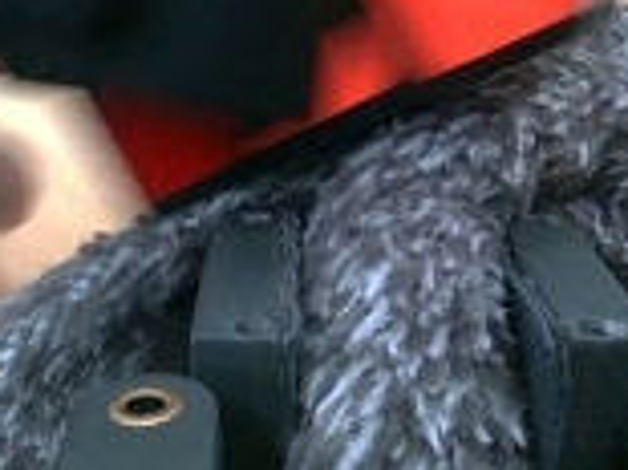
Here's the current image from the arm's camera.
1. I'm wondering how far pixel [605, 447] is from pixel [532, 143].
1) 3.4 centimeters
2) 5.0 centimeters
1)
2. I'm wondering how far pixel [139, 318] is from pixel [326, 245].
2.2 centimeters
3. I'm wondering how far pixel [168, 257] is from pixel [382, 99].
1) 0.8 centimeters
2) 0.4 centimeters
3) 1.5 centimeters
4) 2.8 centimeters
4)
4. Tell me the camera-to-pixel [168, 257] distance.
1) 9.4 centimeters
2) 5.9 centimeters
1)
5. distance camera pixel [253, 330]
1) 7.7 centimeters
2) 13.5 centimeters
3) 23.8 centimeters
1)
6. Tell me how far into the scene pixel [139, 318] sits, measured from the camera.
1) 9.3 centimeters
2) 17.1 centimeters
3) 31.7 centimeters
1)
